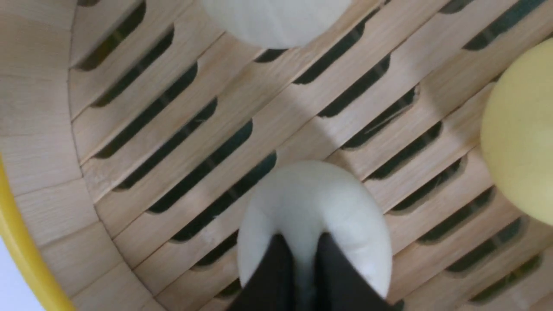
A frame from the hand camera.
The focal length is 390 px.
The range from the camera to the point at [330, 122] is 136mm.
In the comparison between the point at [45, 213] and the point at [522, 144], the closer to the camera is the point at [522, 144].
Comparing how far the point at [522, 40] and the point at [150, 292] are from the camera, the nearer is the point at [522, 40].
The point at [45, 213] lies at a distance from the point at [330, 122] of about 97mm.
